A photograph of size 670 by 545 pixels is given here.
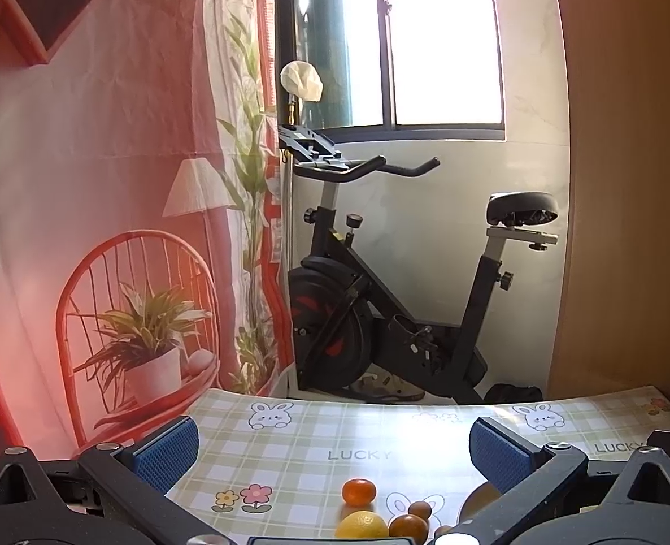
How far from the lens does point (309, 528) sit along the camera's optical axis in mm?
417

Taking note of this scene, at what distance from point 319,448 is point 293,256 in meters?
1.219

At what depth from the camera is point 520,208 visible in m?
0.926

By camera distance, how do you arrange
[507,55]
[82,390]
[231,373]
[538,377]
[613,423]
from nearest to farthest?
[613,423]
[82,390]
[231,373]
[507,55]
[538,377]

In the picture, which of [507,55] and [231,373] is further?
[507,55]

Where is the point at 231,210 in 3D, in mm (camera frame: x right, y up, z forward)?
(-246, 150, 987)

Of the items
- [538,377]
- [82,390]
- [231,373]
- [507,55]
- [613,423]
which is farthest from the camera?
[538,377]

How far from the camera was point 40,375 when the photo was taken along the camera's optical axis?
20.67 inches

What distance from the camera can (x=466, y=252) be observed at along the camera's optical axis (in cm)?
143.1

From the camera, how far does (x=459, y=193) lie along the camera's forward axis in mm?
1384

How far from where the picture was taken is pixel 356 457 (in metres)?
0.544

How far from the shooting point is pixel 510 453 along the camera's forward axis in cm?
10.2

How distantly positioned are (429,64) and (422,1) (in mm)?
280

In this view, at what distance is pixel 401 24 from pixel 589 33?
3.489 feet

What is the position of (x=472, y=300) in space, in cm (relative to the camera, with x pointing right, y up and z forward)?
(39.0, -7.4, 116.2)

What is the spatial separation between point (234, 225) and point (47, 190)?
50.2cm

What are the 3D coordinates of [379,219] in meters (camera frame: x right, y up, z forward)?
(0.165, 0.202, 1.583)

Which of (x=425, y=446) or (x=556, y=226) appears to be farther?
(x=556, y=226)

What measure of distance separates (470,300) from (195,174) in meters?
0.801

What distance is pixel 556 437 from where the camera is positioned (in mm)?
536

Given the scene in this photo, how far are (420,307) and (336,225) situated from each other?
45.4cm

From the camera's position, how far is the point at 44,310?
539 mm
